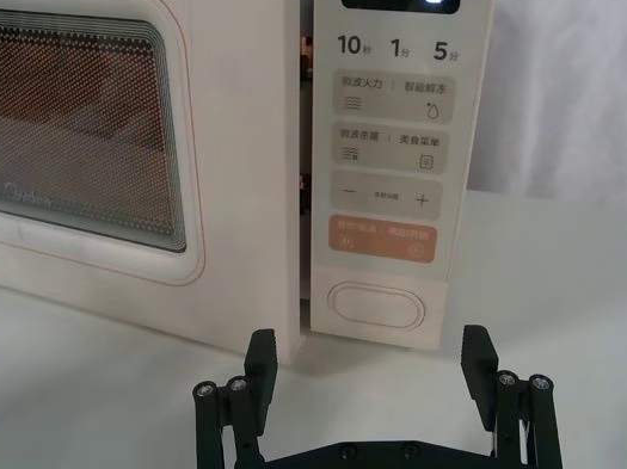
The estimated length of the button seen at [373, 304] is 5.6 cm.
The button seen at [373, 304] is at a depth of 28.1 cm.
